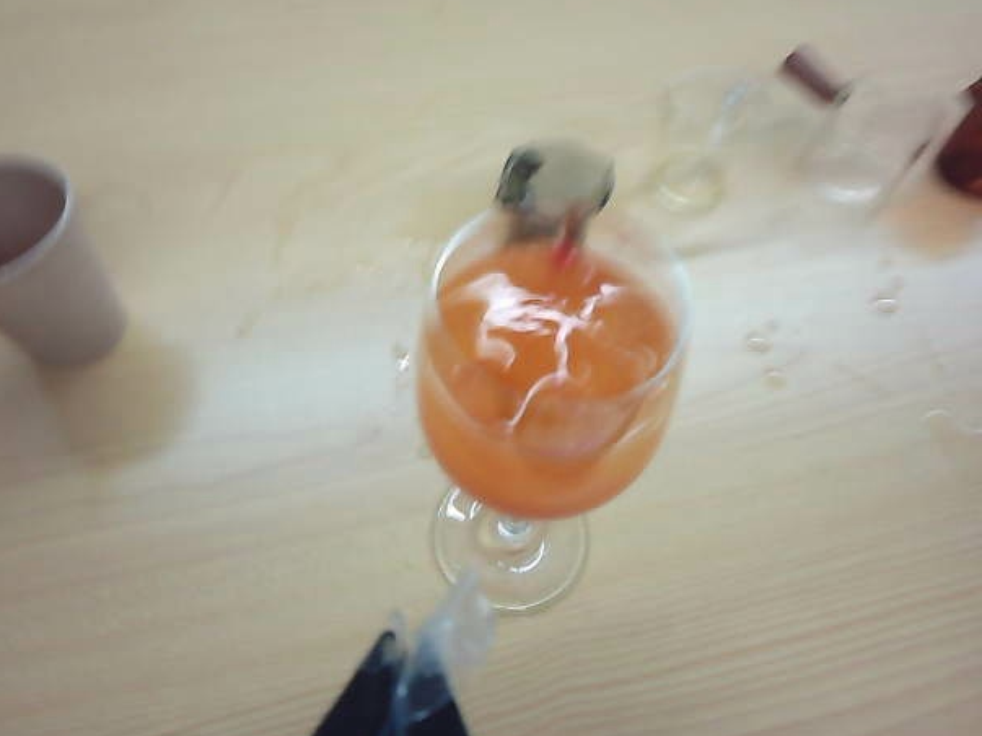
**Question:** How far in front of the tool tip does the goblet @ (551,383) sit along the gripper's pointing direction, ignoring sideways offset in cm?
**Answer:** 10.2 centimetres.

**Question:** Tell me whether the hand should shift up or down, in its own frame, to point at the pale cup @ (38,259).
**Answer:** Down.

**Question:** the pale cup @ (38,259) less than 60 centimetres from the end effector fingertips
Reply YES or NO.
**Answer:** YES.

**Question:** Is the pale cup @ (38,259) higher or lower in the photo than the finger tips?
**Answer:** Higher.

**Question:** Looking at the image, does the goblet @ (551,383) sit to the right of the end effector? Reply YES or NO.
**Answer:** YES.

